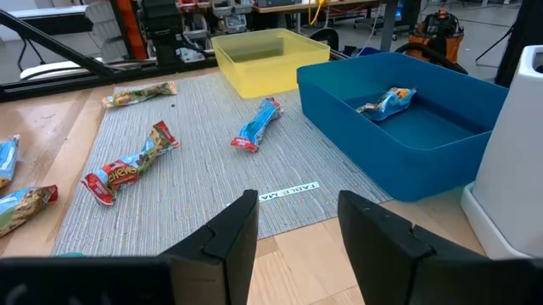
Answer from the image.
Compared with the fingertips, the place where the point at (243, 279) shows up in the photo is lower.
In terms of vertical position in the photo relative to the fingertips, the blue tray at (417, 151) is further up.
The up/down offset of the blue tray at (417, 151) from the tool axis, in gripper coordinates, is 2 cm down.
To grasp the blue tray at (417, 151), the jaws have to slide right.
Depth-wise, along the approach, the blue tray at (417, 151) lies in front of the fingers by 12 cm.
